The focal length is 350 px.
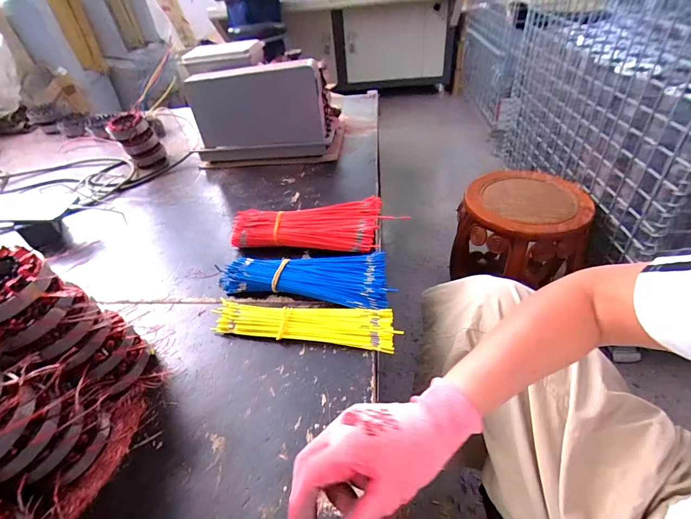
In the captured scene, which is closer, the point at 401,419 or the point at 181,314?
the point at 401,419

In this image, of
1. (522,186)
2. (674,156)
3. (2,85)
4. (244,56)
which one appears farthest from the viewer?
(2,85)

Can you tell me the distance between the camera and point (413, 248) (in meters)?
1.405

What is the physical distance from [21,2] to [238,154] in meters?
1.379

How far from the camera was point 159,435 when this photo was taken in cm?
38.7

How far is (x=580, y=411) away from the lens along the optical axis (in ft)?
1.305

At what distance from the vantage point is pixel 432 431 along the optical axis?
0.269 meters

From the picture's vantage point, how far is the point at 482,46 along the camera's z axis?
1.942 metres

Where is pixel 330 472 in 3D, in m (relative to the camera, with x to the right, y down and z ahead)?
(-0.011, 0.150, 0.249)

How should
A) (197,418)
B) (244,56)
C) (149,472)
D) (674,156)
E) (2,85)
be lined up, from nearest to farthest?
(149,472) < (197,418) < (674,156) < (244,56) < (2,85)

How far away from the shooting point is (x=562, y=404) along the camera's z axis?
422mm

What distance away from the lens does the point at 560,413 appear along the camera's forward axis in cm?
41.4

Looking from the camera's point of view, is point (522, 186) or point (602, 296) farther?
point (522, 186)

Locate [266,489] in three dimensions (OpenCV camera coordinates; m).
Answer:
(-0.075, 0.219, 0.336)

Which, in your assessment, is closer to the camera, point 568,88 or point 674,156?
point 674,156

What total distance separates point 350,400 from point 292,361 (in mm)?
91

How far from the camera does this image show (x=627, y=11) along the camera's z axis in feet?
2.946

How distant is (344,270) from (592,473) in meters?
0.369

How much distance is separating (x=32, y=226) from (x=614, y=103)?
1262 millimetres

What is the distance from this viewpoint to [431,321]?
0.606 metres

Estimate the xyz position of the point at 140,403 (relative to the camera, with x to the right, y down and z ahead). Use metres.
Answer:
(-0.241, 0.168, 0.414)

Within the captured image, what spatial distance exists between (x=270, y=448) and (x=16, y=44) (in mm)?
1934

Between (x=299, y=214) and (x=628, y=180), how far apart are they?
2.499ft
